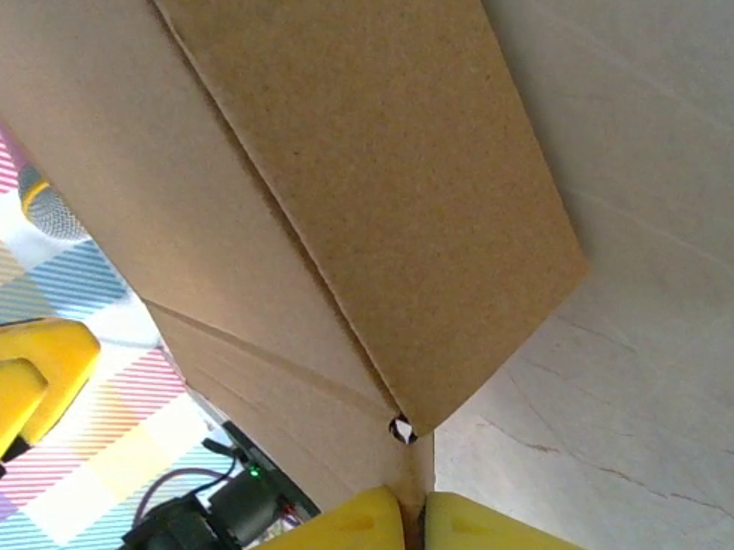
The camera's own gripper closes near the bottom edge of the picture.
- Can you confirm the cardboard at (282, 128) lies to the right of the end effector?
- no
- the depth at the cardboard at (282, 128)? In m, please.
- 0.065 m
